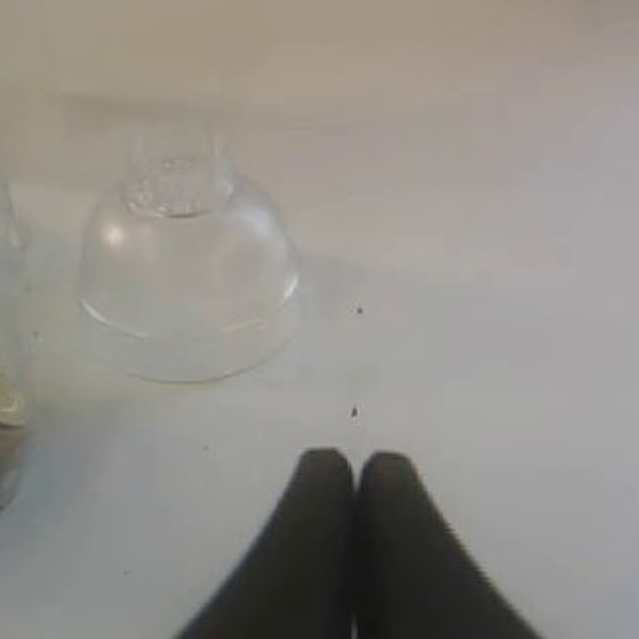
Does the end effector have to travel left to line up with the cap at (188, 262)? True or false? true
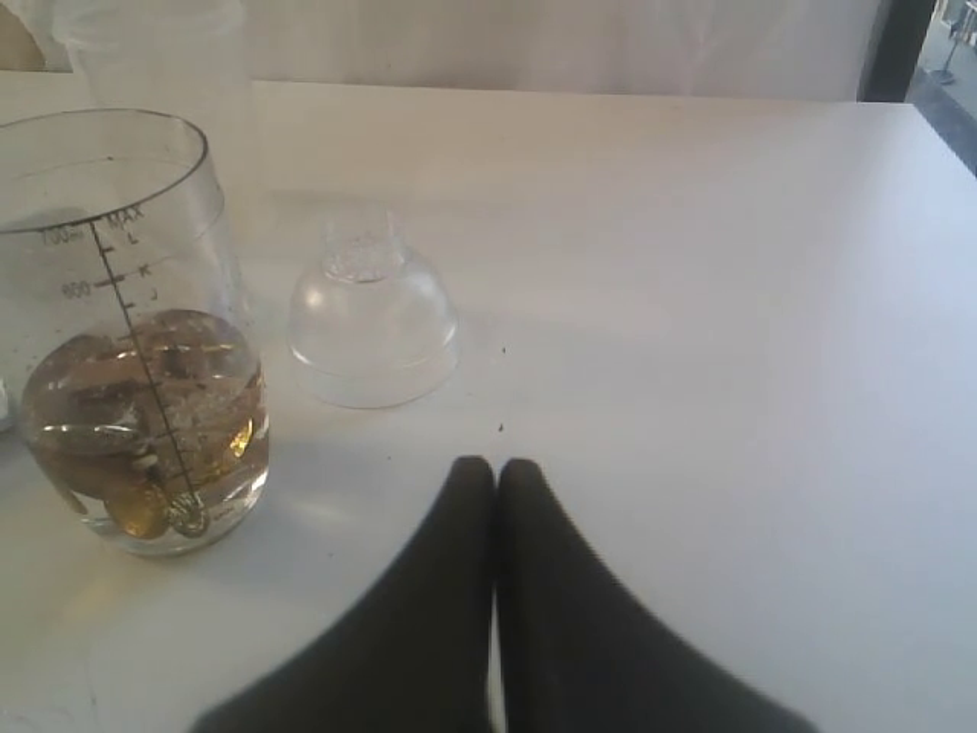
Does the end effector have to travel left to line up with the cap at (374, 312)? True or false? true
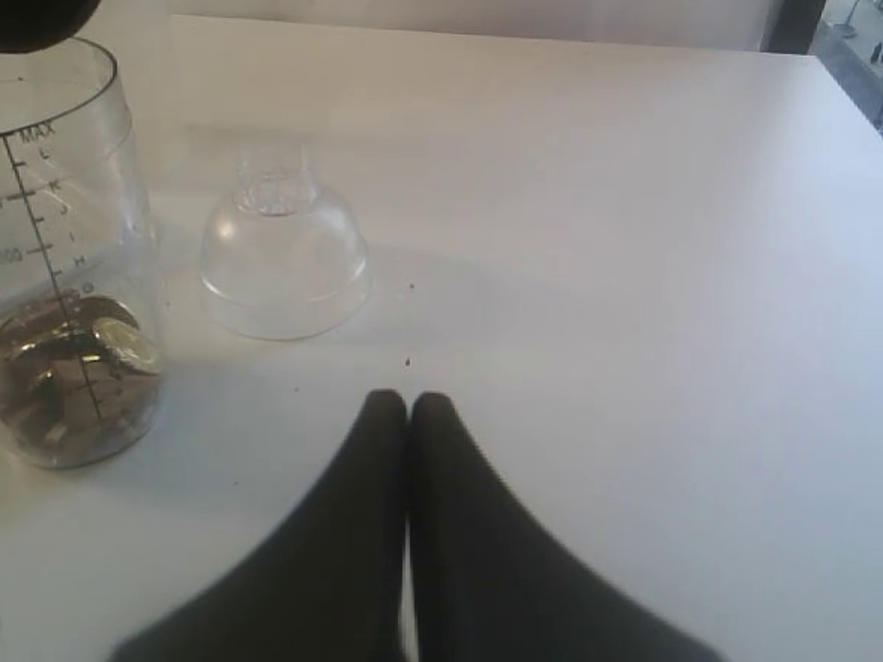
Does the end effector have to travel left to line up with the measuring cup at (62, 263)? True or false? true
